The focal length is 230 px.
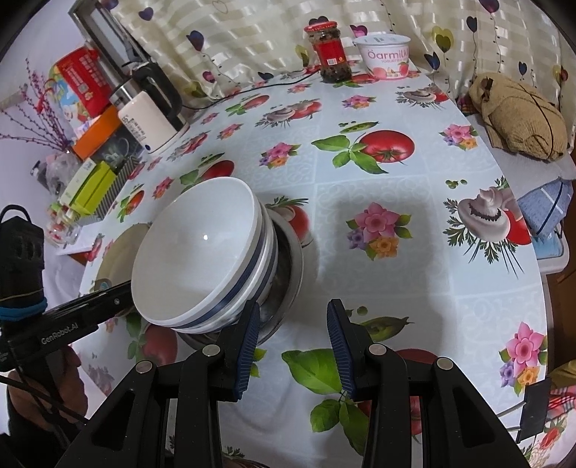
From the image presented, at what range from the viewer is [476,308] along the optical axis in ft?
0.399

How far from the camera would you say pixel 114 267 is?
28.2 cm

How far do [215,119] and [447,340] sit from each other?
59.0 centimetres

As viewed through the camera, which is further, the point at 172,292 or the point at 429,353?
the point at 172,292

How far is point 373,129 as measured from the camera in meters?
0.264

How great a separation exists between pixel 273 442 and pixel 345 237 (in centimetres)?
18.3

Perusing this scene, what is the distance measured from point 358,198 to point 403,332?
130mm

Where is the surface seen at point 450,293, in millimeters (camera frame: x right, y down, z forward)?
(122, 43, 137)

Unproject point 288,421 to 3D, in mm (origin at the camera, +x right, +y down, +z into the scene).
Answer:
(0, 138, 128)

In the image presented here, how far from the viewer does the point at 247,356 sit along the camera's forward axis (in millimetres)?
80

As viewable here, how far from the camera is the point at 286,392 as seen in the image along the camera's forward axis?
14.2cm

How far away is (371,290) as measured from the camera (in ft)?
0.535

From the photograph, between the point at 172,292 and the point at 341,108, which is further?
the point at 341,108

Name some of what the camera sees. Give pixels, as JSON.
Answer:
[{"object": "metal basin", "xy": [288, 277]}]

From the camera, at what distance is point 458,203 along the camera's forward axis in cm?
17.0

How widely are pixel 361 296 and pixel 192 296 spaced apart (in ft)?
0.422

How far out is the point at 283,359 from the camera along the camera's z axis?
6.23 inches

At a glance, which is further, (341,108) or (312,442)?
(341,108)
